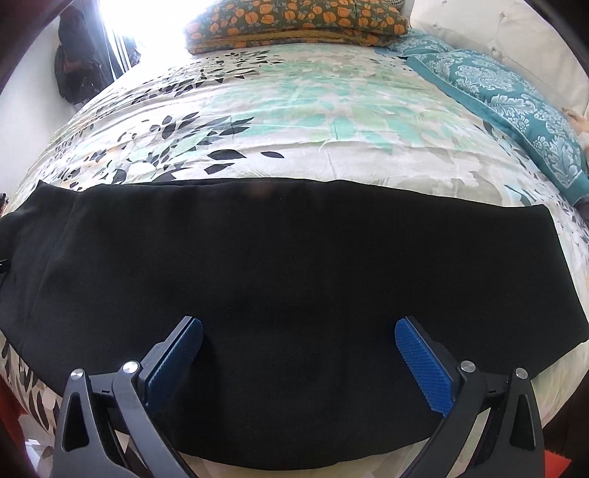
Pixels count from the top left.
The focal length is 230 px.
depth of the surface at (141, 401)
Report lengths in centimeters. 4.5 centimeters
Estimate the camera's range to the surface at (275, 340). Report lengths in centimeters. 10.5 centimeters
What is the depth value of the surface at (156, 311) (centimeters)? 10.9 centimeters
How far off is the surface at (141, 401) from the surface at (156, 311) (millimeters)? 74 millimeters
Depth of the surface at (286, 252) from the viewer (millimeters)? 127 millimeters
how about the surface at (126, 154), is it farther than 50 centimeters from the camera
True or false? false
